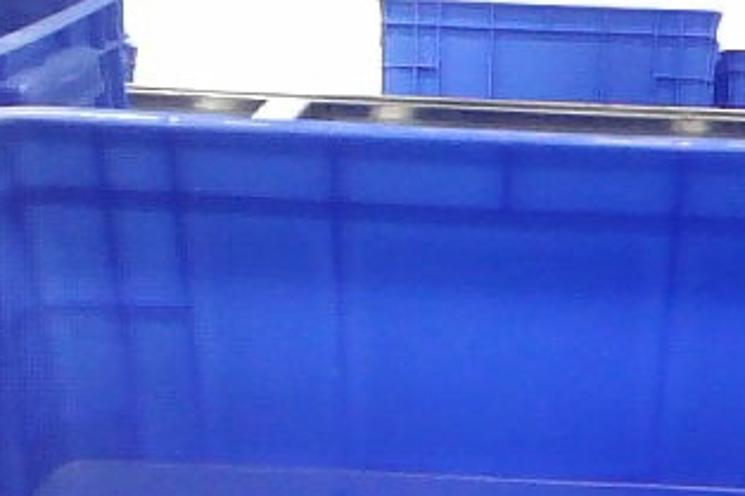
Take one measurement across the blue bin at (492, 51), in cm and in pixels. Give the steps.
Physical size: about 42.3 cm
Edges: (383, 45), (715, 59)
Size in the image = sqrt((715 - 383)^2 + (59 - 45)^2) = 332 px
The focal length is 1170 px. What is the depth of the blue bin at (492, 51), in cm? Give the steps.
Distance = focal length * physical size / size in the image = 1170 * 42.3 / 332 = 149.1 cm
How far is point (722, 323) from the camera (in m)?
0.494
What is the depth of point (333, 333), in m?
0.498
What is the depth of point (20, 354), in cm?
48.9
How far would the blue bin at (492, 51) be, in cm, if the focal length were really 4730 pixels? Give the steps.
Distance = focal length * physical size / size in the image = 4730 * 42.3 / 332 = 602.6 cm
